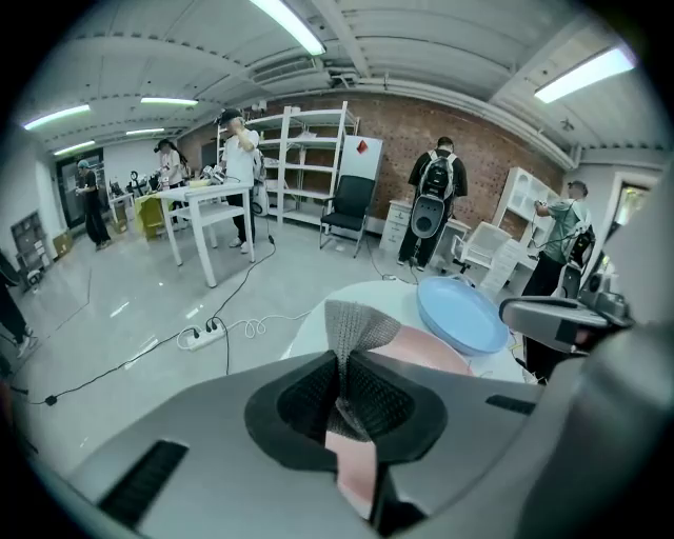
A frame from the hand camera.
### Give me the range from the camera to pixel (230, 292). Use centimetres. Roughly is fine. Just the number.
115

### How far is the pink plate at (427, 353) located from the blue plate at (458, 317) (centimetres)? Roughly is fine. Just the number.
17

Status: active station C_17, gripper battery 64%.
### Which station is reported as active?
The active station is C_17.

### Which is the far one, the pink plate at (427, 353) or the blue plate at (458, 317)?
blue plate

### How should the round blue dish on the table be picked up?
Grip it gently by the rim and keep it level as you lift it.

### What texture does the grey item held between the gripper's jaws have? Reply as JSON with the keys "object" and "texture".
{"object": "grey cloth-like item", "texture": "woven or knitted"}

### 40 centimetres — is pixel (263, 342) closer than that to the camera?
no

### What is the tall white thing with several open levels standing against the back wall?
A shelving unit

